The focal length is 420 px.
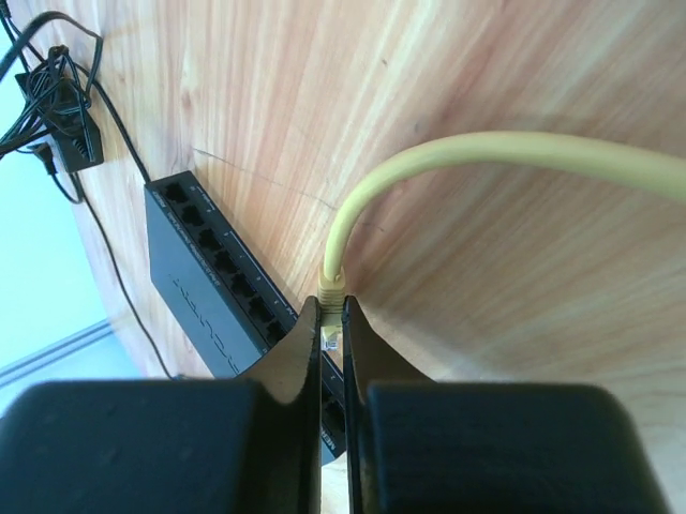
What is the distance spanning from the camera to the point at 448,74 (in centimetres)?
9.0

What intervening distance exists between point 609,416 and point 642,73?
0.059 metres

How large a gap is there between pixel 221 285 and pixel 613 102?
0.162 metres

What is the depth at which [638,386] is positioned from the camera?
0.282 ft

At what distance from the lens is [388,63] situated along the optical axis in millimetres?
100

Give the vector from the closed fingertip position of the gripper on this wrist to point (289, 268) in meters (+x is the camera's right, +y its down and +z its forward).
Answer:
(-0.020, -0.015, 0.032)

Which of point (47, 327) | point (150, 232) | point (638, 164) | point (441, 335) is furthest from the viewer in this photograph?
point (47, 327)

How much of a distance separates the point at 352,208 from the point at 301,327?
3.6 cm

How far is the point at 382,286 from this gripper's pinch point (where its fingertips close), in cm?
2.2

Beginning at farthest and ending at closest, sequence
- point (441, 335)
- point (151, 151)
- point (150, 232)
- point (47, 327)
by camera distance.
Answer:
point (47, 327), point (151, 151), point (150, 232), point (441, 335)

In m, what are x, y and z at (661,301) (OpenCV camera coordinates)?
(0.060, 0.009, 0.076)

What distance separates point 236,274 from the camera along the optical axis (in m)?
0.193

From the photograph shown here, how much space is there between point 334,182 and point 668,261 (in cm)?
8.9

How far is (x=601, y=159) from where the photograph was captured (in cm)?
6.8

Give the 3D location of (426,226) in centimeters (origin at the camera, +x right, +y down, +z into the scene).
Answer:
(2.4, -0.8, 11.3)

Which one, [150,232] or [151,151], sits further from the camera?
[151,151]

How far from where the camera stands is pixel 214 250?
0.655 ft

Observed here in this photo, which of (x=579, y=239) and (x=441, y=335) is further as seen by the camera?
(x=441, y=335)

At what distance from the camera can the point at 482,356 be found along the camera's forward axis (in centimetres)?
11.6

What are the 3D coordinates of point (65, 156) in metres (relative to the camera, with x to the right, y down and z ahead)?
(-0.213, -0.077, 0.321)

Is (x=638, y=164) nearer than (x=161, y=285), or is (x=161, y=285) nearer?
(x=638, y=164)

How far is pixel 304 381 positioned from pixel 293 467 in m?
0.022

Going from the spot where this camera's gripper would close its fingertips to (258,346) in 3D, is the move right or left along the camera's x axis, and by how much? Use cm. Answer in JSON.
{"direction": "left", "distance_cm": 3.3}

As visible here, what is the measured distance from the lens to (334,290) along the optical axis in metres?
0.139

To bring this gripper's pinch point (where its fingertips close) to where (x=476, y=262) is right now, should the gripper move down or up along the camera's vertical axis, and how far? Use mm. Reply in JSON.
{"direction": "up", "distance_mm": 18}

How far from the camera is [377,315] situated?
14.6 centimetres

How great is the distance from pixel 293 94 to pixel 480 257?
77 millimetres
